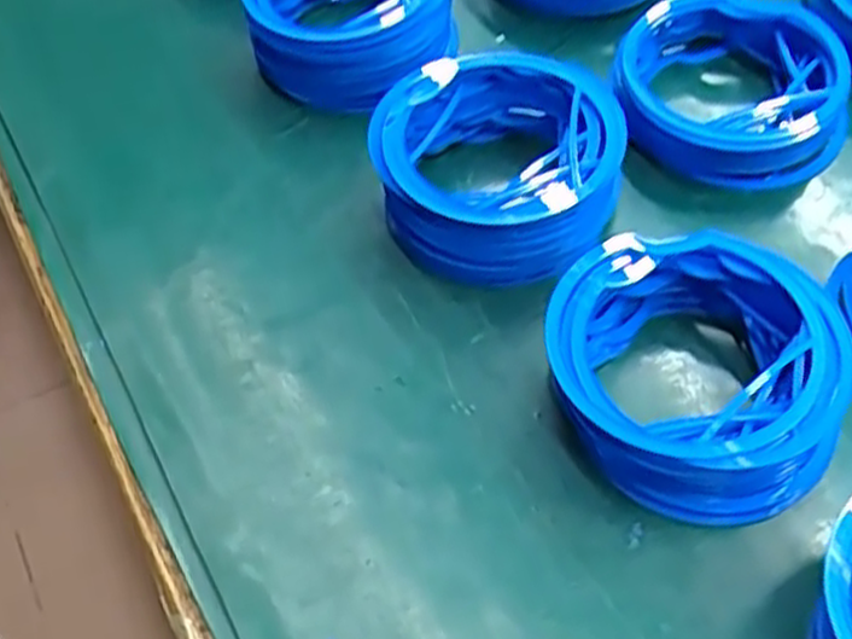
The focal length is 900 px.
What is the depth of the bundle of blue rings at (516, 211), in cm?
38.3
